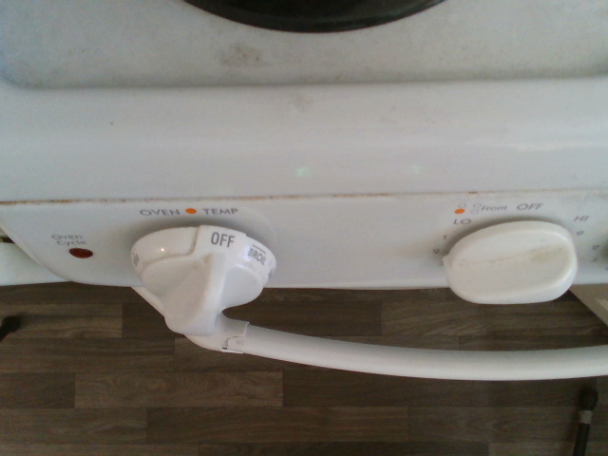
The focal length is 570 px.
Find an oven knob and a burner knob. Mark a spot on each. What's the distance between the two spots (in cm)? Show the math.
Oven knob: at (201, 272), depth ≈ 22.1 cm
Burner knob: at (510, 263), depth ≈ 23.5 cm
Gap in the image plane ≈ 12.3 cm
Depth gap = 23.5 - 22.1 = 1.4 cm
Total distance = √(gap in the image plane² + depth gap²) = √(12.3² + 1.4²) = 12.4 cm
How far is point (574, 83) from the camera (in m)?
0.191
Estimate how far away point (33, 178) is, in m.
0.197
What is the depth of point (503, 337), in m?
1.071
